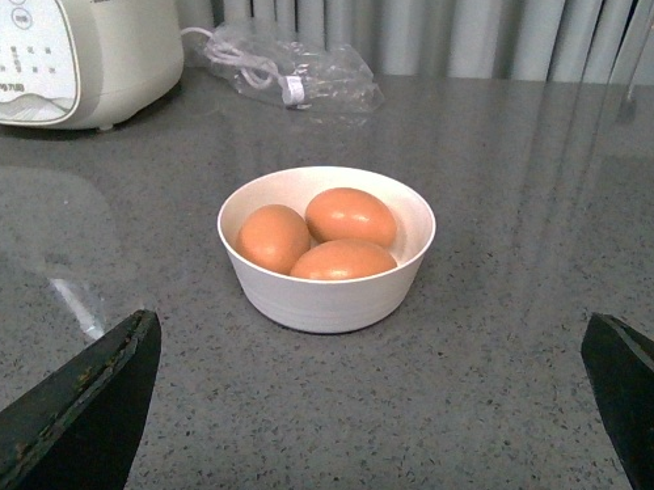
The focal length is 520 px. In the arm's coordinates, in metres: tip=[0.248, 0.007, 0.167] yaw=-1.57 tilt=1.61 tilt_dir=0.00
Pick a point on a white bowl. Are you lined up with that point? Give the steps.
White bowl: pixel (328, 294)
Going straight down, the gripper lands: below the image
Gap right in the image ≈ -0.006 m
Gap up in the image ≈ 0.119 m
Image right, in the arm's axes = (cos(yaw), sin(yaw)) = (cos(-1.57), sin(-1.57)) = (0.001, -1.000)
Image up, in the arm's axes = (-sin(yaw), cos(yaw)) = (1.000, 0.001)
Move = gap right × image right + gap up × image up = -0.006 × (0.001, -1.000) + 0.119 × (1.000, 0.001) = (0.119, 0.006) m
New position = tip + move = (0.248, 0.007) + (0.119, 0.006) = (0.367, 0.013) m
Length of the move = √(0.119² + 0.006²) = 0.119 m
Lined up (within 0.02 m)? 0.119 ≥ 0.02, so no
